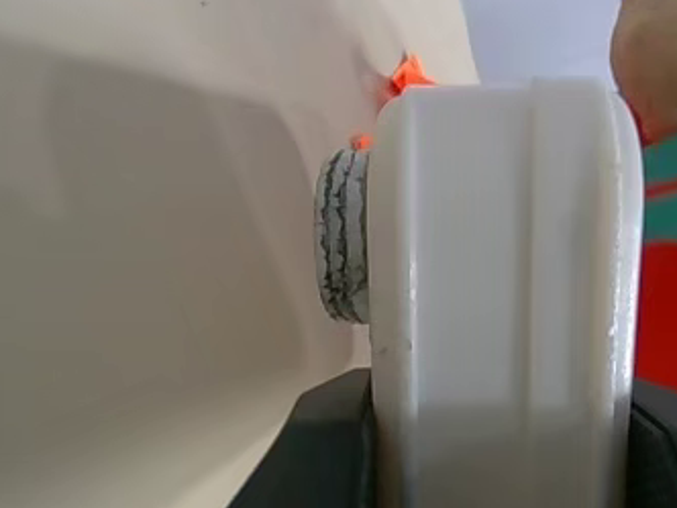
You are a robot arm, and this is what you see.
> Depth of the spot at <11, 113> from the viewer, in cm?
Around 13.4 centimeters.
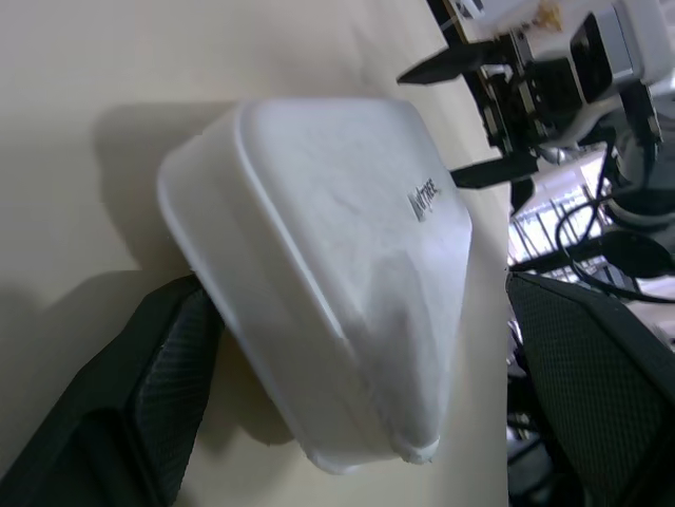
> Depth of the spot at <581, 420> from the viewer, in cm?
Around 7.2 centimeters.
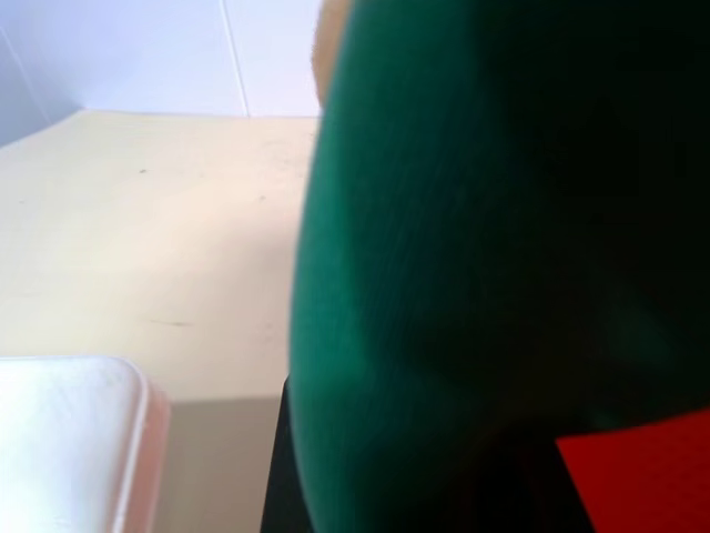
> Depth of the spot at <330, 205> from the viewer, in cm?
Around 4.9 centimeters.
